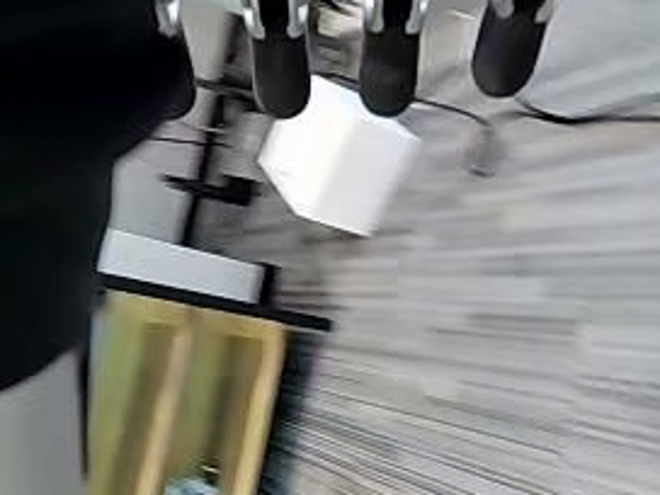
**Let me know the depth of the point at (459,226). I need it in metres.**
1.180 metres

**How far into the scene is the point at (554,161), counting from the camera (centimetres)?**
104.5 centimetres

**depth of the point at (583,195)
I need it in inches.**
39.1 inches

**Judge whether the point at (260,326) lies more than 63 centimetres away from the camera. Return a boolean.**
True

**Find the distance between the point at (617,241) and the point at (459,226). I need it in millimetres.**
286 millimetres

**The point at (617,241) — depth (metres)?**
0.931 metres

